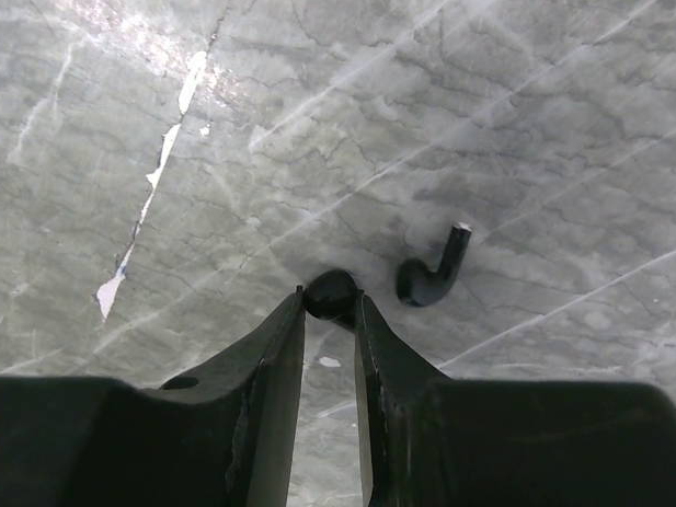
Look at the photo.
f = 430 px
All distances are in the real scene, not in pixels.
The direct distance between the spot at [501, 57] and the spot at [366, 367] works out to 8.5 centimetres.
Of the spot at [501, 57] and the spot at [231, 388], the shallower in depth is the spot at [231, 388].
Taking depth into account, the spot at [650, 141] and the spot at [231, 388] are 12.6 centimetres apart.
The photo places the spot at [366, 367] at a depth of 8.5 centimetres.
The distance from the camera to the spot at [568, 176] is 12.4 centimetres.
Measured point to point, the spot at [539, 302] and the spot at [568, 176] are 4.6 centimetres apart.
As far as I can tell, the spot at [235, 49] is 11.4 centimetres from the camera.
